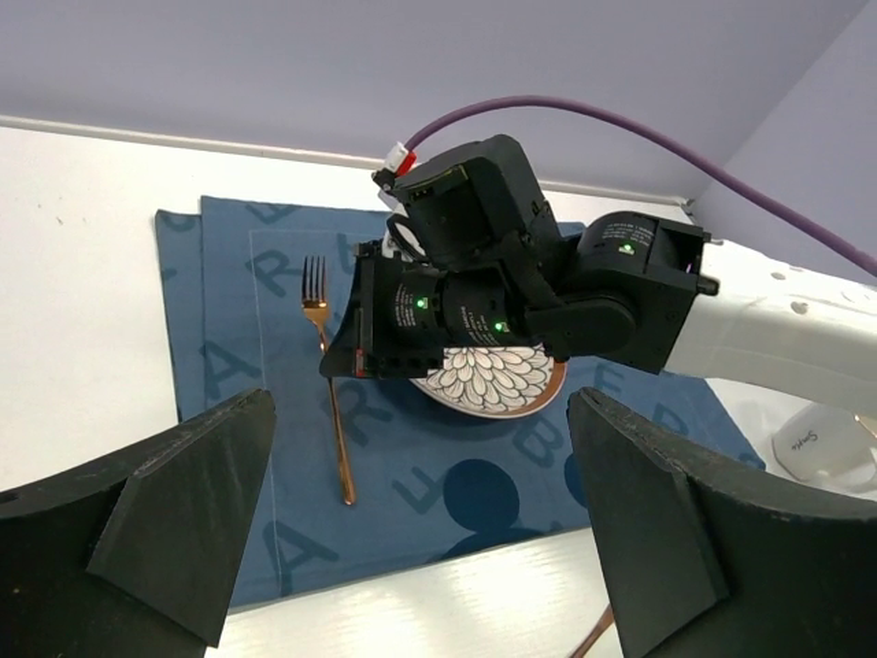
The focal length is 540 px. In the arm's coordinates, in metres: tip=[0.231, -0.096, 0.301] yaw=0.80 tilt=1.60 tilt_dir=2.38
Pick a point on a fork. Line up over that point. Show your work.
Fork: pixel (343, 466)
Where the gripper would land: (296, 632)
Error right in the image ≈ 0.016 m
Error up in the image ≈ 0.124 m
Image right, in the arm's axes = (cos(yaw), sin(yaw)) = (cos(0.80), sin(0.80)) = (0.697, 0.717)
Image up, in the arm's axes = (-sin(yaw), cos(yaw)) = (-0.717, 0.697)
Move = error right * image right + error up * image up = 0.016 * (0.697, 0.717) + 0.124 * (-0.717, 0.697) = (-0.078, 0.098) m
New position = tip + move = (0.231, -0.096) + (-0.078, 0.098) = (0.153, 0.002) m
Length of the move = sqrt((-0.078)^2 + 0.098^2) = 0.125 m
Already lined up (within 0.02 m)? 0.125 >= 0.02, so no
